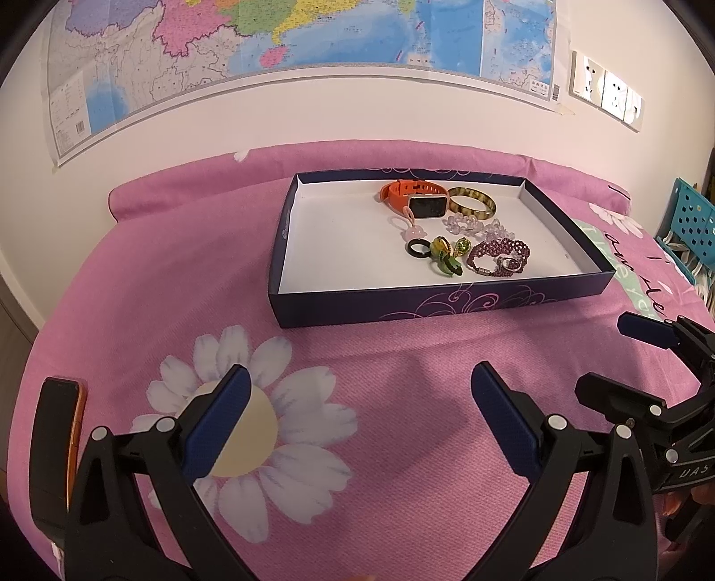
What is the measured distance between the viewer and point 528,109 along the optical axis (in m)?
0.30

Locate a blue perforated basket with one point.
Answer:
(692,223)

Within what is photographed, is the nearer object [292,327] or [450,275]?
[292,327]

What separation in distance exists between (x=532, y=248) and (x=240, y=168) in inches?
14.58

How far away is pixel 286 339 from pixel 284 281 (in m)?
0.05

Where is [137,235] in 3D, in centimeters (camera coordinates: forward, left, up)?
(26.0, 28.4, 6.8)

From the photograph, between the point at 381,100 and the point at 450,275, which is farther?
the point at 381,100

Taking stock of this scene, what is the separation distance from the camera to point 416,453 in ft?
0.39

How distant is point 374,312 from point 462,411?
8.0 cm

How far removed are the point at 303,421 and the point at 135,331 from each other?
15.7 cm

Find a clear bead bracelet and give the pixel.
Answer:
[473,225]

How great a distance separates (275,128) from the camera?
316mm

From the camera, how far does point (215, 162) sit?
0.32 metres

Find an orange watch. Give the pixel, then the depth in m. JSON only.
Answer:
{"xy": [413, 196], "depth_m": 0.248}

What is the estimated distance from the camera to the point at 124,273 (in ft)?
0.69

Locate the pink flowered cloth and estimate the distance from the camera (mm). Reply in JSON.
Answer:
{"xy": [357, 380], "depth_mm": 149}

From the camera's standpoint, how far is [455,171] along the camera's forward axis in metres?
0.29

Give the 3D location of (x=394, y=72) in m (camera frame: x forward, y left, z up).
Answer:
(0.272, -0.044, 0.279)

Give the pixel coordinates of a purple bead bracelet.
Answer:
[498, 257]

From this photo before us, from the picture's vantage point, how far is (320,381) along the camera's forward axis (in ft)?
0.48

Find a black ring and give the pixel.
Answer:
(419, 248)

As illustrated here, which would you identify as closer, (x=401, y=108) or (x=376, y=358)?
(x=376, y=358)

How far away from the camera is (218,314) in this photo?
18.0cm
